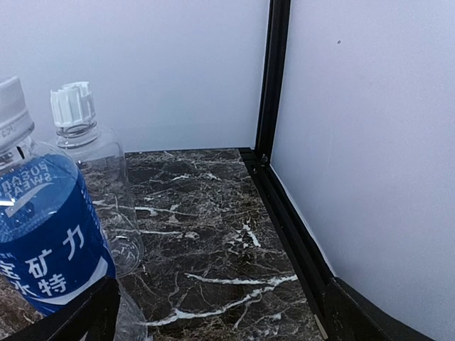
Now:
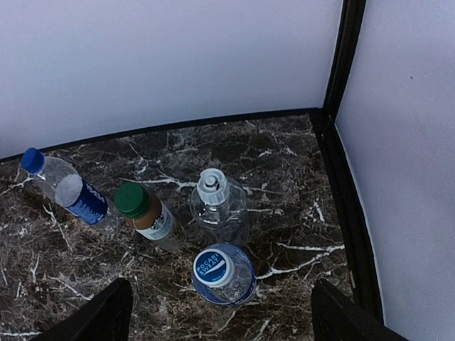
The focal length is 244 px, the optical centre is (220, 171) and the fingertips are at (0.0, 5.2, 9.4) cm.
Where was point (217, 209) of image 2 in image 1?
[71, 140]
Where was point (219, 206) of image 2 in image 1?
[72, 130]
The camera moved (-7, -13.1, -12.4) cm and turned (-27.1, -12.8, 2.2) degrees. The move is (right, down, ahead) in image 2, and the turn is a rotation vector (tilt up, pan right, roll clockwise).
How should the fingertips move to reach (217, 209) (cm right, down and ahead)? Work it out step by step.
Same point in image 1: (71, 140)
Lens distortion: large, but it mostly cancels out here
With the camera's turn undone = (71, 140) rotated by (27.1, 12.8, -2.2) degrees = (116, 22)
Disparity in y = 22 - 209 = -187 px
Pixels from centre = 22 - 171 = -149 px
Depth = (focal length * move down - pixels from centre * move ahead) / disparity = (244 * (-13.1) - (-149) * (-12.4)) / (-187) = (-3196.4 - 1847.6) / (-187) = -5044 / (-187) = 27.0 cm
Right of the camera = (x - centre x) * depth / focal length = (217 - 220) * 27.0 / 244 = -0.3 cm
Down from the camera = (y - centre y) * depth / focal length = (209 - 171) * 27.0 / 244 = 4.2 cm
Offset = (right, down, depth) - fingertips = (-0.3, 4.2, 27.0) - (0.0, 5.2, 9.4) = (-0.3, -1.0, 17.6) cm
Between the fingers? no
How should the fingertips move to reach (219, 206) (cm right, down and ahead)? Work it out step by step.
Same point in image 1: (72, 130)
Lens distortion: large, but it mostly cancels out here
With the camera's turn undone = (72, 130) rotated by (27.1, 12.8, -2.2) degrees = (114, 9)
Disparity in y = 9 - 206 = -197 px
Pixels from centre = 9 - 171 = -162 px
Depth = (focal length * move down - pixels from centre * move ahead) / disparity = (244 * (-13.1) - (-162) * (-12.4)) / (-197) = (-3196.4 - 2008.8) / (-197) = -5205.2 / (-197) = 26.4 cm
Right of the camera = (x - centre x) * depth / focal length = (219 - 220) * 26.4 / 244 = -0.1 cm
Down from the camera = (y - centre y) * depth / focal length = (206 - 171) * 26.4 / 244 = 3.8 cm
Offset = (right, down, depth) - fingertips = (-0.1, 3.8, 26.4) - (0.0, 5.2, 9.4) = (-0.1, -1.4, 17.0) cm
Between the fingers? no
